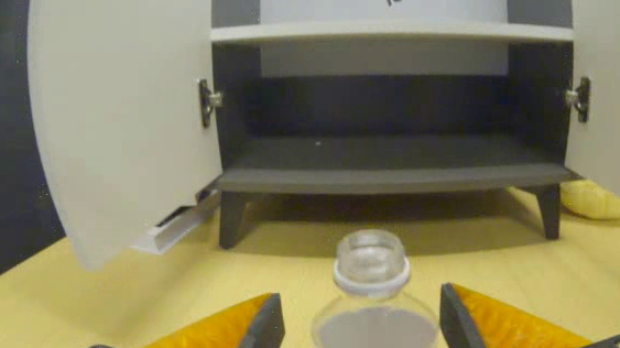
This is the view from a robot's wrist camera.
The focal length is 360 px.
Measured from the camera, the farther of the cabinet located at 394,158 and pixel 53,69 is the cabinet located at 394,158.
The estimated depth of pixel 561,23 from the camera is 14 in.
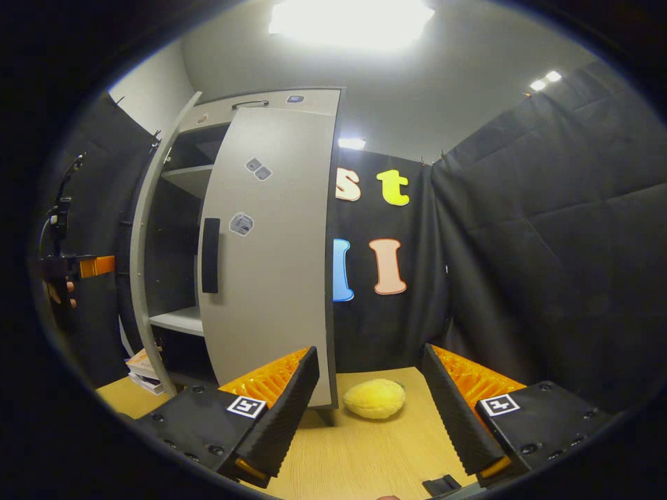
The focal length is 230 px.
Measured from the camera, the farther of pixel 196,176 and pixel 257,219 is pixel 196,176.
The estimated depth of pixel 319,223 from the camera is 14 in.
